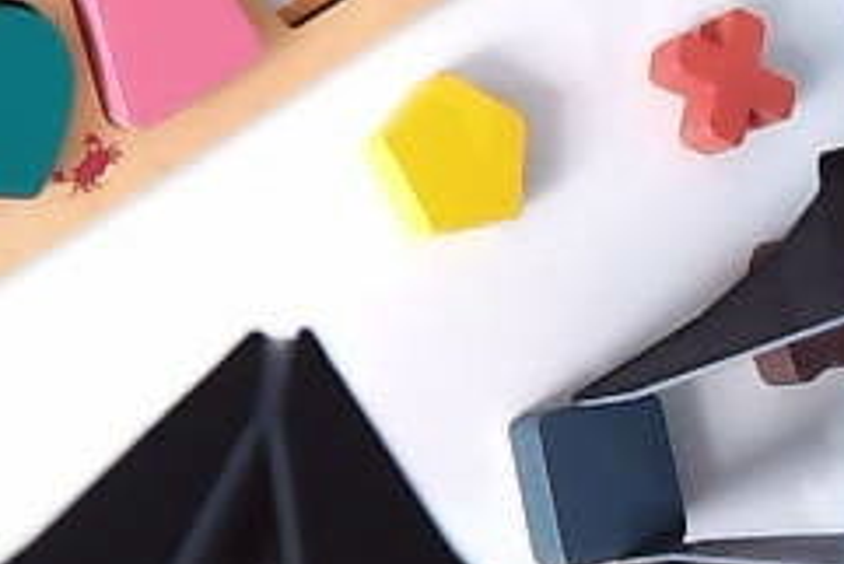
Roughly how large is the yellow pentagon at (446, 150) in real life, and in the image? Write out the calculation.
Real size: about 3.3 cm
Edges: (446, 75), (446, 229)
Apparent size = 229 - 75 = 154 px
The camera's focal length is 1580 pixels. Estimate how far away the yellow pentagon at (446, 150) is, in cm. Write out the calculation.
Depth = focal length * real size / apparent size = 1580 * 3.3 / 154 = 33.9 cm
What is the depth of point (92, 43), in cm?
29.3
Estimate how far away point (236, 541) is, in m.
0.116
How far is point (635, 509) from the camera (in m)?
0.334
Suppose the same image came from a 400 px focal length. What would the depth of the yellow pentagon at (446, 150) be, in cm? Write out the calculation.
Depth = focal length * real size / apparent size = 400 * 3.3 / 154 = 8.6 cm
